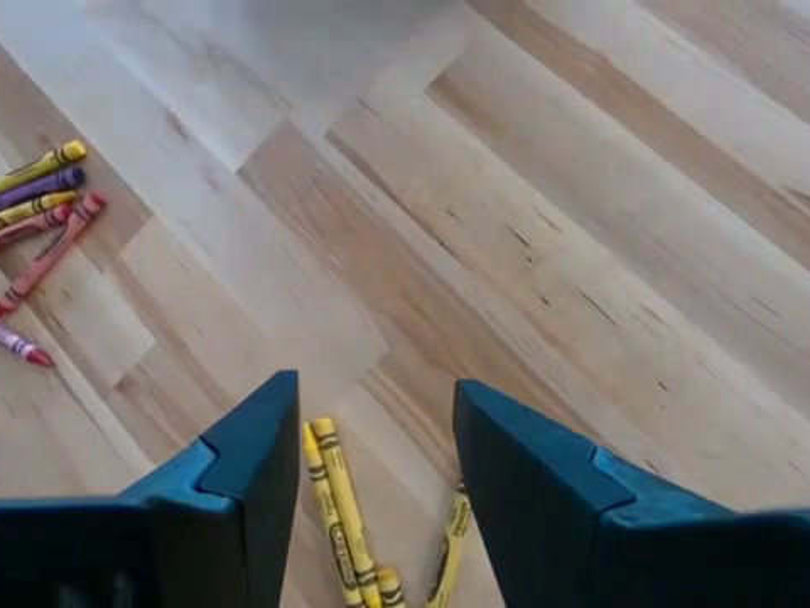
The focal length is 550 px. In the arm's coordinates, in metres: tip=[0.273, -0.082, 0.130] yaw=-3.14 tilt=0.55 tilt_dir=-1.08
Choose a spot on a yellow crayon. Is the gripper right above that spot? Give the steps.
Yellow crayon: at (64, 154)
Going straight down, the gripper lands at: (450, 383)
Gap right in the picture ≈ -0.204 m
Gap up in the picture ≈ 0.122 m
Picture right, in the arm's axes = (cos(yaw), sin(yaw)) = (cos(-3.14), sin(-3.14)) = (-1.000, -0.002)
Picture up, in the arm's axes = (-sin(yaw), cos(yaw)) = (0.002, -1.000)
Move = gap right · picture right + gap up · picture up = -0.204 · (-1.000, -0.002) + 0.122 · (0.002, -1.000) = (0.204, -0.122) m
New position = tip + move = (0.273, -0.082) + (0.204, -0.122) = (0.477, -0.204) m
Length of the move = √(0.204² + (-0.122)²) = 0.238 m
Lined up (within 0.02 m)? 0.238 ≥ 0.02, so no
